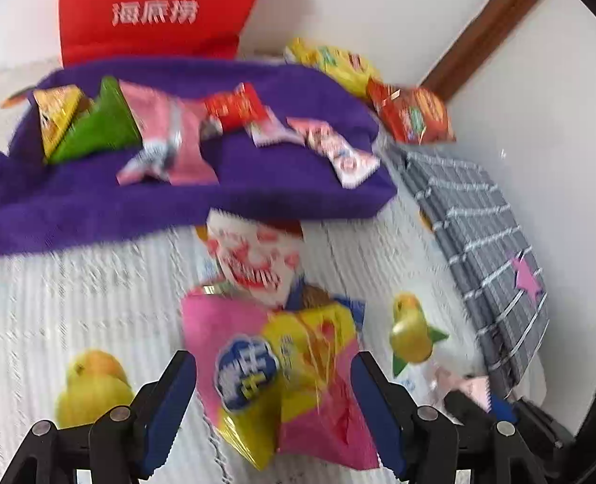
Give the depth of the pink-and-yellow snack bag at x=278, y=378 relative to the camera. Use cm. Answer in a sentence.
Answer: The estimated depth of the pink-and-yellow snack bag at x=278, y=378 from the camera is 12 centimeters.
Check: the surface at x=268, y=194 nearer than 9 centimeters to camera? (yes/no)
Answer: no
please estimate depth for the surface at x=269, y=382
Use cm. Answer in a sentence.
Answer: From the viewpoint of this photo, the surface at x=269, y=382 is 12 centimeters away.
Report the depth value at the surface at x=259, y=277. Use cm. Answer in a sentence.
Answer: The surface at x=259, y=277 lies at roughly 18 centimeters from the camera.
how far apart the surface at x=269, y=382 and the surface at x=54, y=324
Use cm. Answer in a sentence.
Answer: The segment joining the surface at x=269, y=382 and the surface at x=54, y=324 has a length of 14 centimeters.
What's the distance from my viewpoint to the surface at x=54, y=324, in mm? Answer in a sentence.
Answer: Along the camera's viewing axis, the surface at x=54, y=324 is 126 millimeters out.
